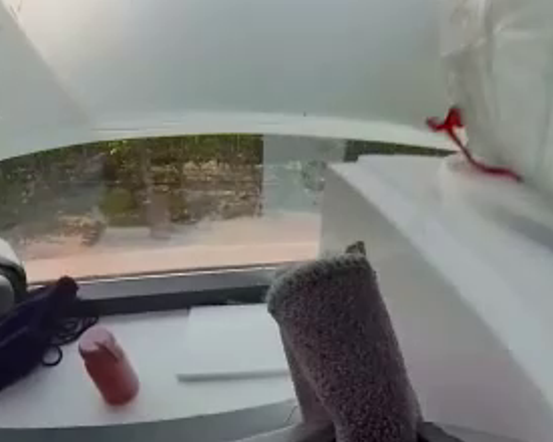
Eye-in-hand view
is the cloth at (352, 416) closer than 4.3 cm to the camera No
